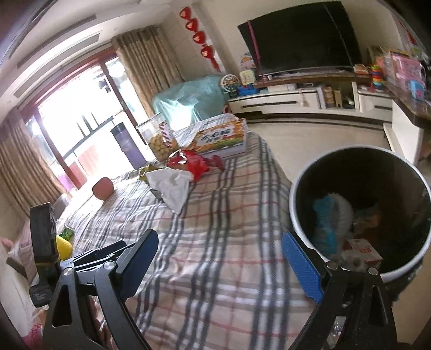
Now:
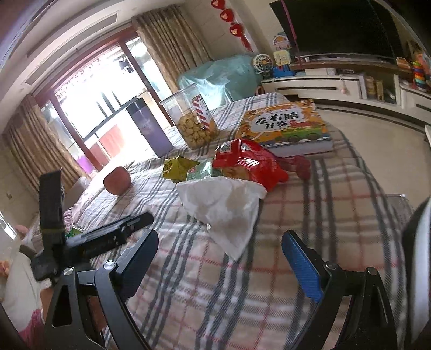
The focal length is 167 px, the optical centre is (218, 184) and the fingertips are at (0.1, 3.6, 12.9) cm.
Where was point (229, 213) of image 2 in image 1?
[171, 185]
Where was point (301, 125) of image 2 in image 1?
[228, 137]
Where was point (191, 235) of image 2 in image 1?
[155, 208]
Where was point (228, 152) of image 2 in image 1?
[175, 157]
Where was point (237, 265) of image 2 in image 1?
[179, 216]
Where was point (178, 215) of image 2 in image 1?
[149, 201]
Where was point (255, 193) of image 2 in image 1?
[186, 176]
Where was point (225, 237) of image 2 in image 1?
[171, 200]
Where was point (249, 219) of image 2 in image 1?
[183, 190]
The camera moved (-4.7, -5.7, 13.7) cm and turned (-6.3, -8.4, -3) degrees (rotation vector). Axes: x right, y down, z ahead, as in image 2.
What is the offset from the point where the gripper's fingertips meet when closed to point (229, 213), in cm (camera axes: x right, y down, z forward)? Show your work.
Match in image 1: (171, 185)
Lens distortion: small
With the camera's turn undone = (171, 185) rotated by (6.3, 8.4, 3) degrees = (197, 165)
Shift in y = 165 − 213 = -48 px
Pixels from centre = 165 − 184 = -19 px
Depth = (focal length × move down − pixels from centre × move ahead) ÷ shift = (167 × (-5.7) − (-19) × 13.7) ÷ (-48) = (-951.9 − (-260.3)) ÷ (-48) = -691.6 ÷ (-48) = 14.4 cm
Right of the camera = (x − centre x) × depth ÷ focal length = (229 − 218) × 14.4 ÷ 167 = 0.9 cm
Down from the camera = (y − centre y) × depth ÷ focal length = (213 − 184) × 14.4 ÷ 167 = 2.5 cm
Offset = (right, down, depth) − fingertips = (0.9, 2.5, 14.4) − (0.1, 3.6, 12.9) = (0.8, -1.1, 1.5) cm
Between the fingers? no
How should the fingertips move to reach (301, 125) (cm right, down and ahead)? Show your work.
Match in image 1: (228, 137)
Lens distortion: too large to triangulate
Depth ≈ 23.5 cm
Right of the camera ≈ 13.4 cm
Down from the camera ≈ -9.7 cm
Offset = (right, down, depth) − fingertips = (13.4, -9.7, 23.5) − (0.1, 3.6, 12.9) = (13.3, -13.3, 10.6) cm
Between the fingers? no
